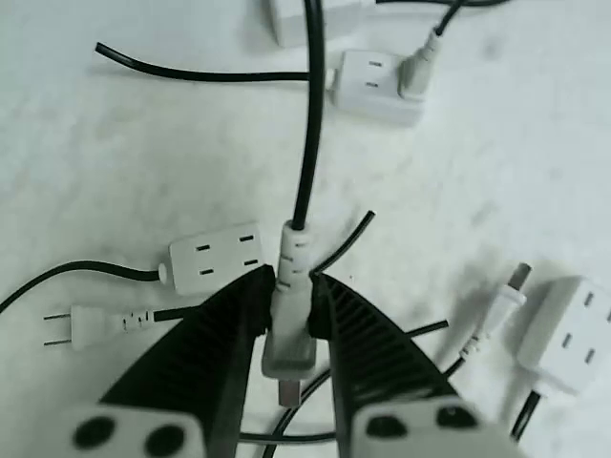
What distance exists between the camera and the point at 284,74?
0.798 feet

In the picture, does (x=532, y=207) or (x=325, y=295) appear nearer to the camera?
(x=325, y=295)

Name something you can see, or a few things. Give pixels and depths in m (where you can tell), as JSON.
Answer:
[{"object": "black cord", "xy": [310, 114]}, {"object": "grey plug", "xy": [287, 338], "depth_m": 0.129}]

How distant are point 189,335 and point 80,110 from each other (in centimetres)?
21.0

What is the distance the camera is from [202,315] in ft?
0.37

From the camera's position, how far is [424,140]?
237 mm

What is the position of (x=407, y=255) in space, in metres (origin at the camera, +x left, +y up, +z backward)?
(-0.055, -0.016, -0.224)

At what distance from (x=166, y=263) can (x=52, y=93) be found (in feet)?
0.43

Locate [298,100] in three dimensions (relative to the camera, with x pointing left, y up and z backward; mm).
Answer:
(1, 70, -246)

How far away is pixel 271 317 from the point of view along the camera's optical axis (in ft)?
0.42

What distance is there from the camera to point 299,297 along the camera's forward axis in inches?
4.95

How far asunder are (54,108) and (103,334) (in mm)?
140

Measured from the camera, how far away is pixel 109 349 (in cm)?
22.1

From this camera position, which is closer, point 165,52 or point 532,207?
point 532,207

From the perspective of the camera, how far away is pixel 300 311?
127 mm

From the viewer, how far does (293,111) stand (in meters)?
0.24

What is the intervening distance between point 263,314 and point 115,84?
0.20 m

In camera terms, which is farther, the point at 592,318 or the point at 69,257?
the point at 69,257
